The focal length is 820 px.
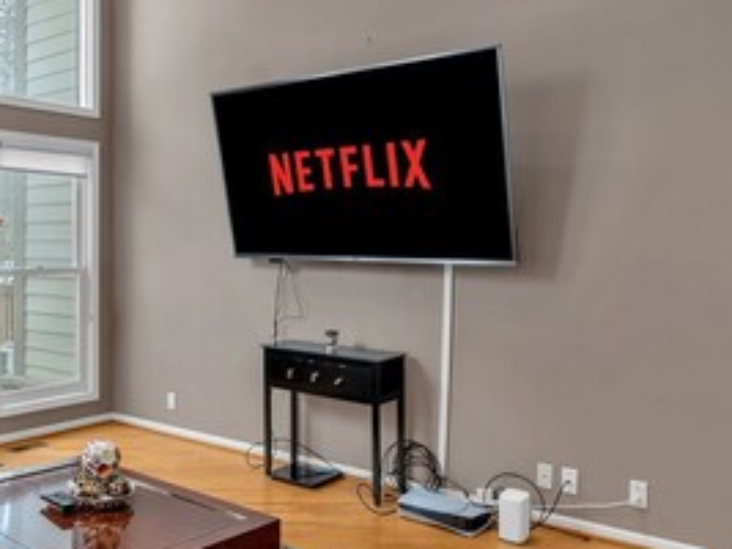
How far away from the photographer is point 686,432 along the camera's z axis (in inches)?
147

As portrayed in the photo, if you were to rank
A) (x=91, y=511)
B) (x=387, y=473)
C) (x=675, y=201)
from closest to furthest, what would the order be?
1. (x=91, y=511)
2. (x=675, y=201)
3. (x=387, y=473)

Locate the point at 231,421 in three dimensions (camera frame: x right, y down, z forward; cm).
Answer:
(-83, 89, 494)

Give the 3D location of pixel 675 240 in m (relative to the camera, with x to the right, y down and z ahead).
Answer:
(1.21, -0.14, 3.74)

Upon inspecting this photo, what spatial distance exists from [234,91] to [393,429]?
198cm

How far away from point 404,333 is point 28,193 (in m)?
2.58

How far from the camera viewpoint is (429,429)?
432 centimetres

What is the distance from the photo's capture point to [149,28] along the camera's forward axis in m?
5.20

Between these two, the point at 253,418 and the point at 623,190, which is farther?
the point at 253,418

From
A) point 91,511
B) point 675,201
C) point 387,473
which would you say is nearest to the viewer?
point 91,511

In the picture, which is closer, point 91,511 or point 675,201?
point 91,511

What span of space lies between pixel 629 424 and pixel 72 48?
4.00 meters

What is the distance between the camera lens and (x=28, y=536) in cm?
241

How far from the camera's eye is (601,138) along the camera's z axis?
12.7 feet

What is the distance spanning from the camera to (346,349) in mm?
4417

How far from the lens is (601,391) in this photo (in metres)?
3.90

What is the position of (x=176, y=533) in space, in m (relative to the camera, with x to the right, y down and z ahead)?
(-0.60, 0.82, 2.55)

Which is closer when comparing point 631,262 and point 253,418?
point 631,262

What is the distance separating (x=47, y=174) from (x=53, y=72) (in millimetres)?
698

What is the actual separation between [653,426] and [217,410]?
2.39 meters

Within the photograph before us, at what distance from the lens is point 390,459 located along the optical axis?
4.43 m

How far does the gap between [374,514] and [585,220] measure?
5.40ft

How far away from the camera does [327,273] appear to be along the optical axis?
182 inches
